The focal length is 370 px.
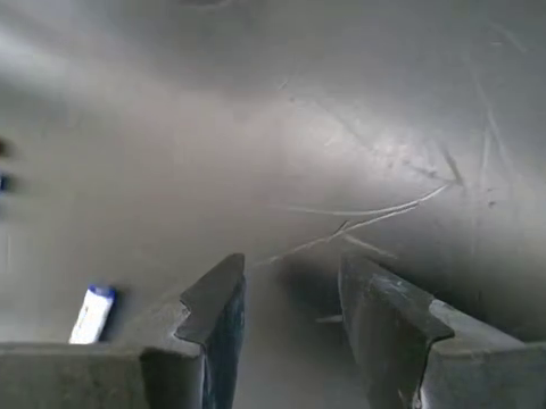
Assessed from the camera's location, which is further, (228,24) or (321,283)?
(228,24)

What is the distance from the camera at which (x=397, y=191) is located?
11.6cm

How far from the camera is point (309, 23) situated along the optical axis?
0.430ft

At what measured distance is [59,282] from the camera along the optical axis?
0.517 ft

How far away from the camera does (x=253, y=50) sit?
0.137 meters

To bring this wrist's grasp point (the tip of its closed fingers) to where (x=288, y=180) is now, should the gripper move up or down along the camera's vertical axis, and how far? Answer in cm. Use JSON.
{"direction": "up", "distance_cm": 2.8}

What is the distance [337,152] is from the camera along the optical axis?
4.86 inches

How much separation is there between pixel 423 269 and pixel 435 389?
0.056 m

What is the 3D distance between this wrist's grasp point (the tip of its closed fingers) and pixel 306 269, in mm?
15

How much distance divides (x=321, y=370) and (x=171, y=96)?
0.116m

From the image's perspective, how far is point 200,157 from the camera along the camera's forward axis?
0.140 m

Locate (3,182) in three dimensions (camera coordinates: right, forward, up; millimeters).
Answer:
(-134, 176, 11)

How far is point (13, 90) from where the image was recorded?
18.0 centimetres

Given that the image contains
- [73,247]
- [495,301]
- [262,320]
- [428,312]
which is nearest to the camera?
[428,312]

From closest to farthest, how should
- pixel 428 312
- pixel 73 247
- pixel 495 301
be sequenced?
1. pixel 428 312
2. pixel 495 301
3. pixel 73 247

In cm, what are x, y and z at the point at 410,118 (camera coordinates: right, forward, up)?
(4.3, 11.7, 2.7)

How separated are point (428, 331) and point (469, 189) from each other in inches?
2.41

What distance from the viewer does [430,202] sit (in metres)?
0.113

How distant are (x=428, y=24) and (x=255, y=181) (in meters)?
0.075

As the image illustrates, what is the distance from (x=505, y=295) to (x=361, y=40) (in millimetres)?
90

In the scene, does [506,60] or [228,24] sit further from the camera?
[228,24]

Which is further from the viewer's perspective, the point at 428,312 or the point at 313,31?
the point at 313,31

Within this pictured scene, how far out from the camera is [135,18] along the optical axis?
157 millimetres

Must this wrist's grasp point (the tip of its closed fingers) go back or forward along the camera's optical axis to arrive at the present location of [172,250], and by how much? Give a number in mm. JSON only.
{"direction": "forward", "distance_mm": 31}

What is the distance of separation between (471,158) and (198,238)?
94mm

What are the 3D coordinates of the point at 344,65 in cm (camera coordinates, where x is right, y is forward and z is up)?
(2.4, 12.6, 4.7)

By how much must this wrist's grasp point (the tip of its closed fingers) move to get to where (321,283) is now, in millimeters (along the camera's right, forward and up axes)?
(11, 12, -6)
